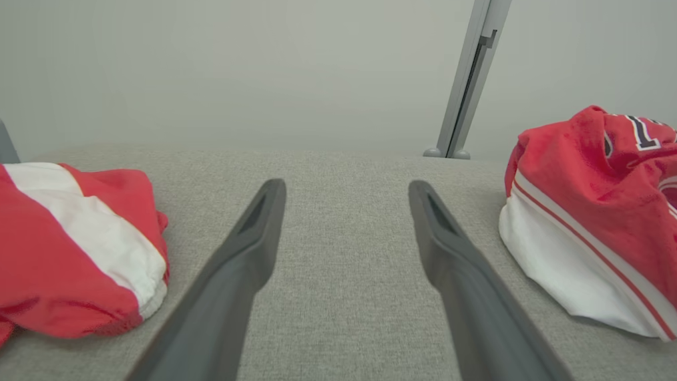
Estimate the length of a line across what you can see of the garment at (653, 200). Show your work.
True size ≈ 15.0 cm
Endpoints: (616, 327), (675, 129)
Size in pixels = √((675 − 616)² + (327 − 129)²) = 207 px
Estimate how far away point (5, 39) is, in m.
0.602
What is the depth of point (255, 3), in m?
0.601
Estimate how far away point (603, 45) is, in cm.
66.1
